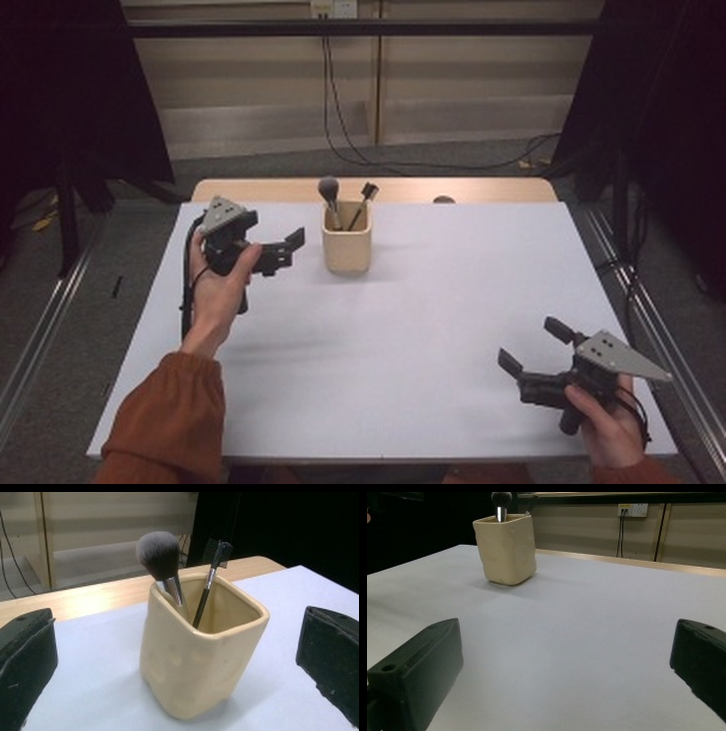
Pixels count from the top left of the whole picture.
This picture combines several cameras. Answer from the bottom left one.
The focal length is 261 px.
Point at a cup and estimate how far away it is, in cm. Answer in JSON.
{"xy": [199, 644], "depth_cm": 18.0}
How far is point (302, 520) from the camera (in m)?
1.084
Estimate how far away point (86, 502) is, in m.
1.375
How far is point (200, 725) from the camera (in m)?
0.238
